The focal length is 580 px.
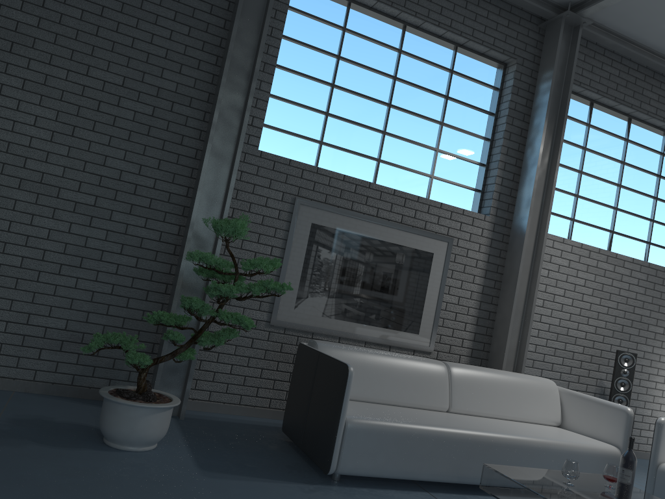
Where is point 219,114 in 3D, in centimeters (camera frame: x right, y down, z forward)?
(-80, -96, 408)

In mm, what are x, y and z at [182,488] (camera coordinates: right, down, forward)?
(-701, 1115, 2684)

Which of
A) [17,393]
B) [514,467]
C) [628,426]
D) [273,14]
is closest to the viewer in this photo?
[514,467]

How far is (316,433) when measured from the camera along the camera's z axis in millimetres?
3373

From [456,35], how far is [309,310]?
9.09ft

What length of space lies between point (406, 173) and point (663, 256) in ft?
10.9

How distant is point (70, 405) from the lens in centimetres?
370

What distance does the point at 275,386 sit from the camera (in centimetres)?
445

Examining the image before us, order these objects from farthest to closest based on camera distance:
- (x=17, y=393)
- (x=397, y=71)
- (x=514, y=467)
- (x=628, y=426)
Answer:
(x=397, y=71), (x=628, y=426), (x=17, y=393), (x=514, y=467)

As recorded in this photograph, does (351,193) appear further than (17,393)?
Yes

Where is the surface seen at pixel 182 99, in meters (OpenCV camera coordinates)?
(-1.09, -1.09, 4.19)

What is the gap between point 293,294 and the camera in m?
4.50

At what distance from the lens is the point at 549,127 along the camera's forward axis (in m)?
5.21

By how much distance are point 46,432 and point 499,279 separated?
12.5 feet

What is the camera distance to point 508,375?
442 centimetres

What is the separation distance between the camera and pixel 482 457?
11.5ft

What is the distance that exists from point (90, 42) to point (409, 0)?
2.60m

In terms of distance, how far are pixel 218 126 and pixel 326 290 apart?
151cm

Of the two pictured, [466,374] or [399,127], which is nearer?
[466,374]

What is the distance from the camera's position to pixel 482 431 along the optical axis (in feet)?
11.7

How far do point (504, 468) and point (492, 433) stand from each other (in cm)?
53

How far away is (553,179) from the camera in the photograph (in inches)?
202

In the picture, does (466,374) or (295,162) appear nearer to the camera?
(466,374)
